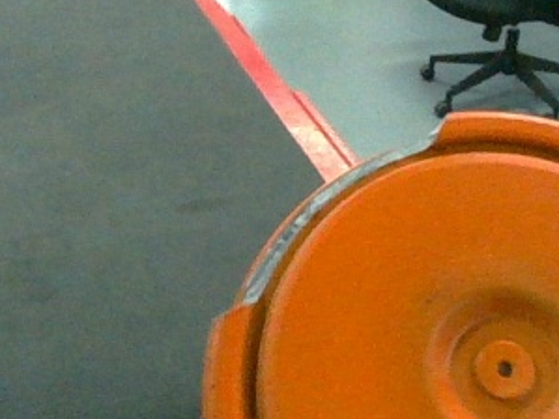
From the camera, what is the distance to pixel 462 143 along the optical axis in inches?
2.61

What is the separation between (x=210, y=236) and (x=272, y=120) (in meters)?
0.201

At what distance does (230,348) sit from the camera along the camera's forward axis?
6.9 centimetres

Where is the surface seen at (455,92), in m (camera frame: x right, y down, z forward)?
(0.614, -0.407, 2.578)

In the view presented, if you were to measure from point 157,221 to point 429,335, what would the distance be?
50.1 centimetres

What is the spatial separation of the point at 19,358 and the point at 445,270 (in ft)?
1.344

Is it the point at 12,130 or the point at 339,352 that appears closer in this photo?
the point at 339,352

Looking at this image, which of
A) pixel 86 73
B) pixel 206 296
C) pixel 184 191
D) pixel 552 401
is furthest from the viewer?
pixel 86 73

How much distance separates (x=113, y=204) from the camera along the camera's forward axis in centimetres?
57.9

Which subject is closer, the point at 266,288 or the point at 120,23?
the point at 266,288

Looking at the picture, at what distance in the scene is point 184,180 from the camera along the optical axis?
2.005ft

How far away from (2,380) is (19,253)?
0.123 m

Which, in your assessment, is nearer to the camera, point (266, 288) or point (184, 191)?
point (266, 288)

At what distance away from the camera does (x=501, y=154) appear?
2.56 inches

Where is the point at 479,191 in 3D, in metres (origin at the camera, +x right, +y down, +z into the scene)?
(0.018, -0.002, 0.065)

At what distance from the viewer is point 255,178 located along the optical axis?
0.613 metres

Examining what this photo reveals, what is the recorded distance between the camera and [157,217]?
1.842ft

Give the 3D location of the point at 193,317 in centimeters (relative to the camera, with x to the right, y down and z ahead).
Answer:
(-5.1, 6.5, 46.4)

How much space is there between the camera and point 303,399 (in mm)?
66

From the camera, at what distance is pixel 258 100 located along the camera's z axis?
754 mm

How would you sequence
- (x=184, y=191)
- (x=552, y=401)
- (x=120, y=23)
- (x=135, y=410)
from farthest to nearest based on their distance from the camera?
(x=120, y=23) > (x=184, y=191) > (x=135, y=410) > (x=552, y=401)
